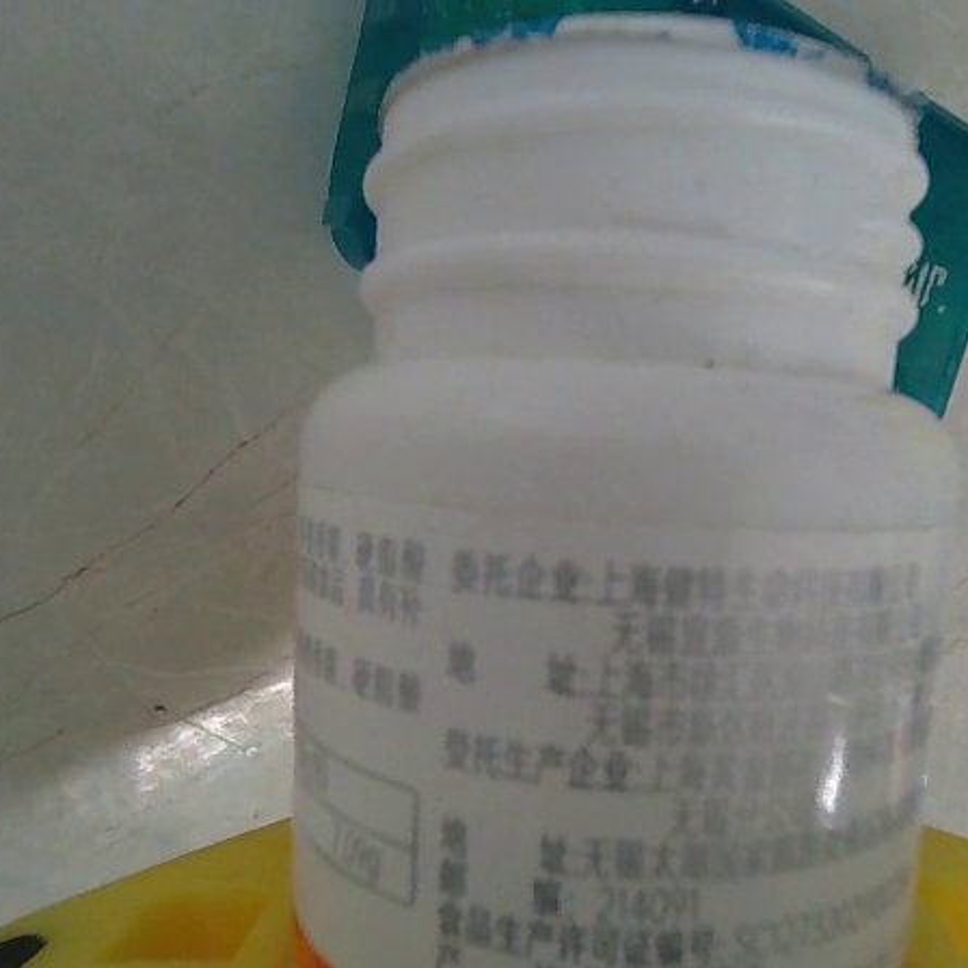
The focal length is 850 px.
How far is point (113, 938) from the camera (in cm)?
6.2
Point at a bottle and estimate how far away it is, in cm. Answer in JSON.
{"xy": [629, 506], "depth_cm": 4.8}
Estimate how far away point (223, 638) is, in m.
0.10
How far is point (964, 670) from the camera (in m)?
0.19
